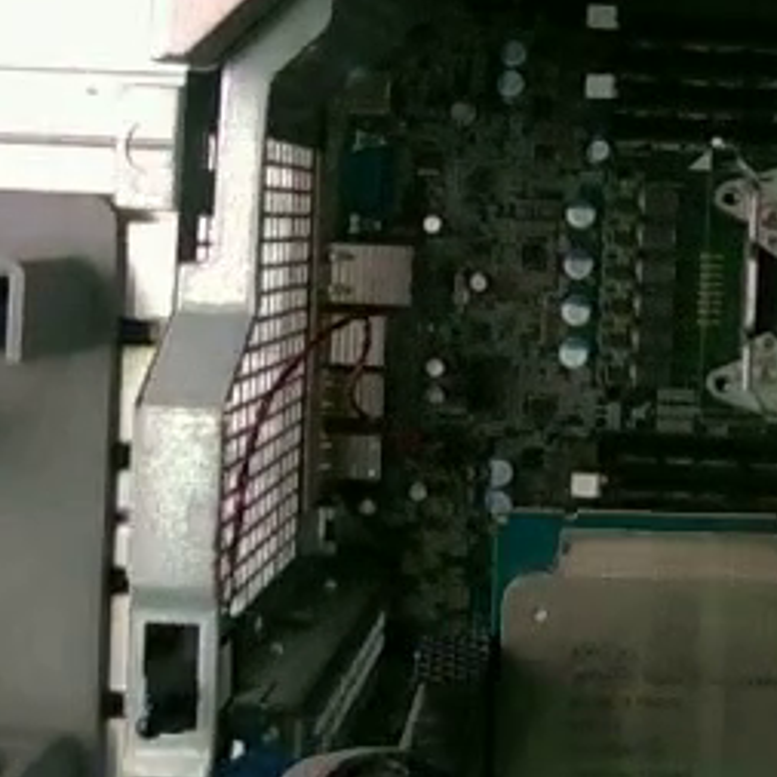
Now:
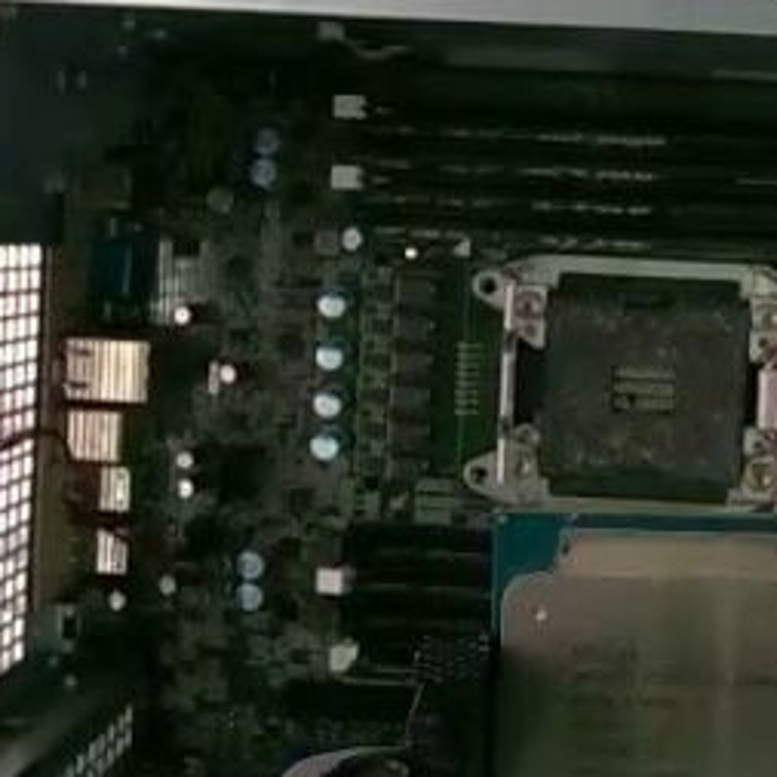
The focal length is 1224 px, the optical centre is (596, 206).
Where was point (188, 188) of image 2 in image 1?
[429, 102]
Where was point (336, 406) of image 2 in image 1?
[585, 314]
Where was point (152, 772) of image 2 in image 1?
[399, 678]
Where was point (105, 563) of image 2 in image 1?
[358, 470]
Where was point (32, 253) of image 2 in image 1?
[307, 156]
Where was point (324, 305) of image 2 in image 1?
[571, 216]
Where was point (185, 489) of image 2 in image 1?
[435, 397]
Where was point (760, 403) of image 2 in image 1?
out of view
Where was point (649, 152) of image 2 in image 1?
out of view
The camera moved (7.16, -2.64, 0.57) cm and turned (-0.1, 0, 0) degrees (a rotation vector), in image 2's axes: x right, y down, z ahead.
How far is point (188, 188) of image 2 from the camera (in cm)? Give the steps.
Same point in image 1: (429, 102)
Lens distortion: small
Corrected for the turn = (429, 102) rotated by (0.1, 0, 0) degrees = (429, 100)
Disparity in x = 429 - 188 = 241 px
Pixels from centre = 429 - 596 = -167 px
Depth = (focal length × move right - pixels from centre × move ahead) / disparity = (1224 × 7.16 - (-167) × 0.57) / 241 = (8763.84 - (-95.19)) / 241 = 8859.03 / 241 = 36.8 cm
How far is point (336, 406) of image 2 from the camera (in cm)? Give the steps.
Same point in image 1: (585, 314)
Lens distortion: small
Corrected for the turn = (585, 314) rotated by (0.1, 0, 0) degrees = (585, 312)
Disparity in x = 585 - 336 = 249 px
Pixels from centre = 585 - 596 = -11 px
Depth = (focal length × move right - pixels from centre × move ahead) / disparity = (1224 × 7.16 - (-11) × 0.57) / 249 = (8763.84 - (-6.27)) / 249 = 8770.11 / 249 = 35.2 cm
